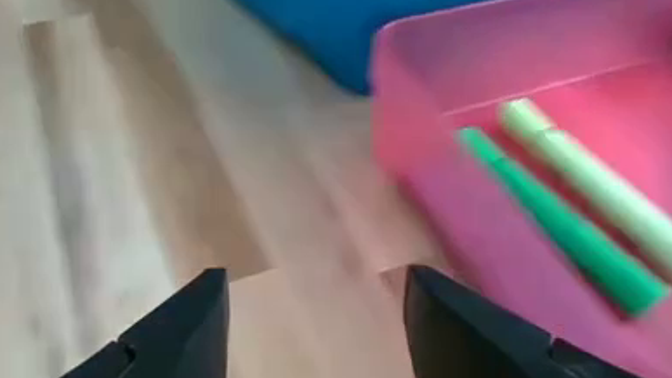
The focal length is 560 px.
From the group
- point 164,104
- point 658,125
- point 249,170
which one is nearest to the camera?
point 249,170

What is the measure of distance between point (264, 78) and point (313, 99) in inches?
1.32

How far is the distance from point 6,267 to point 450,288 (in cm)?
21.6

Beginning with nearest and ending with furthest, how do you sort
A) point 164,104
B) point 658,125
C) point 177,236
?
point 177,236
point 164,104
point 658,125

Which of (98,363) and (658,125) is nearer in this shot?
(98,363)

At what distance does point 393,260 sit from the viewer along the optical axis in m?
0.265

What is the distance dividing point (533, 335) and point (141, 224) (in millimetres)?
216

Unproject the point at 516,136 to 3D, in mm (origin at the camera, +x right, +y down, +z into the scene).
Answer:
(98, -29, 323)

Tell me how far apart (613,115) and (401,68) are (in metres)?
0.167

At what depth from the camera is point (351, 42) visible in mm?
307

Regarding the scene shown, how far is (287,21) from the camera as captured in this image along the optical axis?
34.8 cm

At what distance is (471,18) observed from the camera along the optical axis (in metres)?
0.289

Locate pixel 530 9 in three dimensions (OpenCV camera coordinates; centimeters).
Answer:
(10.0, -9.3, 30.6)

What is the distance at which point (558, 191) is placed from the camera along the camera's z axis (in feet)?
0.989

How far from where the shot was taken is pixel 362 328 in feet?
0.789

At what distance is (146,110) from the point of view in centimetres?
30.9

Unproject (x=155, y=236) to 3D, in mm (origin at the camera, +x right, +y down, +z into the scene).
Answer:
(-84, 22, 256)

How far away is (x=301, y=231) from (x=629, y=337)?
14.7 centimetres

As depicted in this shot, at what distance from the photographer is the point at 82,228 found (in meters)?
0.253

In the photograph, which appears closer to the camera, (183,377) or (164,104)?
(183,377)

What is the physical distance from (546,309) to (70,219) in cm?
20.7

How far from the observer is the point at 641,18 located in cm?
35.4
